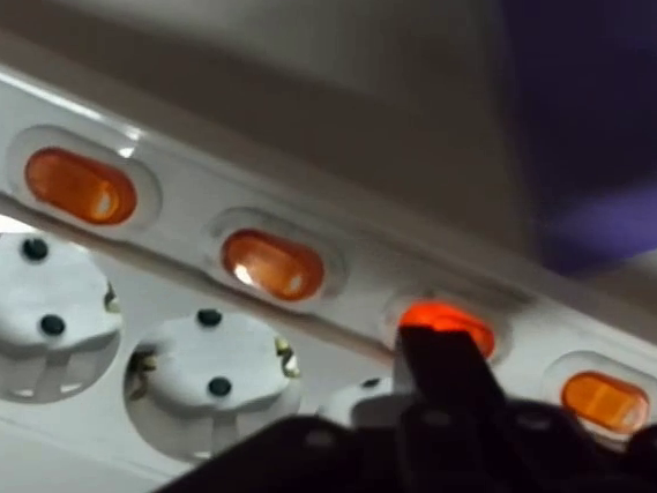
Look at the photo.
Of the two, point (576, 301) and point (23, 77), the one nearest the camera is point (23, 77).
When point (169, 185) and point (224, 32) are compared by distance to the camera, the closer is point (169, 185).
From where the picture was taken, point (229, 210) is about 17 cm away.
Going straight from point (229, 210) to point (576, 301) covers 8 cm.
The distance from the camera to point (565, 304) is 19 cm.
Point (382, 254) sits 18 cm from the camera.
Measured point to point, point (169, 185) and point (565, 304) are 9 cm apart.
The direct distance between point (224, 32) and point (23, 77) works out to 5 cm.
